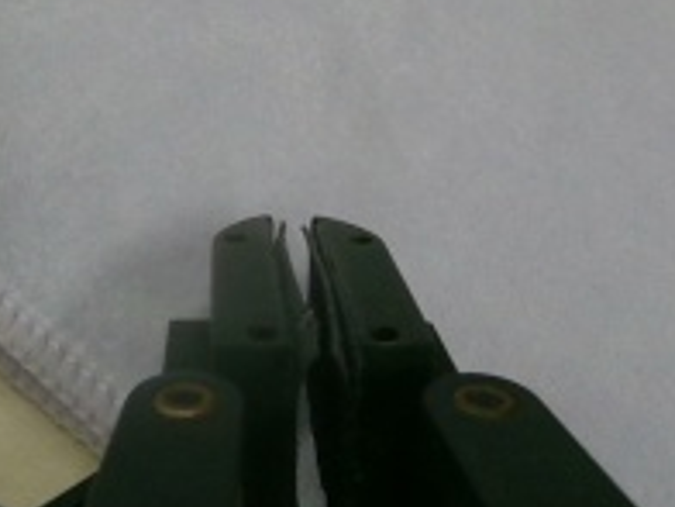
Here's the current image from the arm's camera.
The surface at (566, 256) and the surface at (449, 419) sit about 104 millimeters from each other.
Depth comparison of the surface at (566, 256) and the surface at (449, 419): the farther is the surface at (566, 256).
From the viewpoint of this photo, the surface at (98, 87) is 132 millimeters away.
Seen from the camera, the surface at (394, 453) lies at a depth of 81 millimeters.
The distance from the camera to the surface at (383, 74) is 168 millimeters.
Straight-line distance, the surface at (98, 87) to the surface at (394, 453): 88 millimeters.
